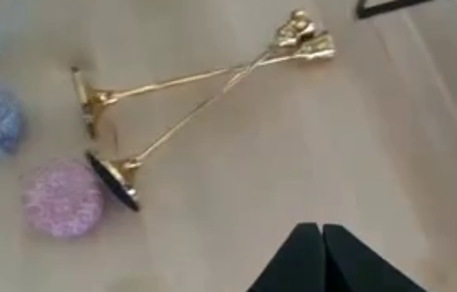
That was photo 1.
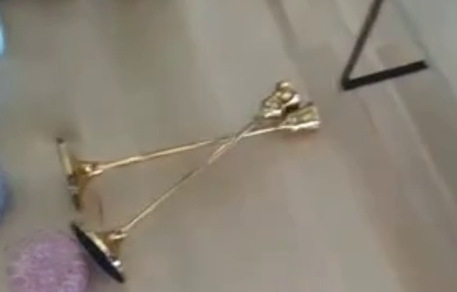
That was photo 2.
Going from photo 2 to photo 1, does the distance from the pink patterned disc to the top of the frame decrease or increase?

Decrease

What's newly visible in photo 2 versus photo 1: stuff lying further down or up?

Up

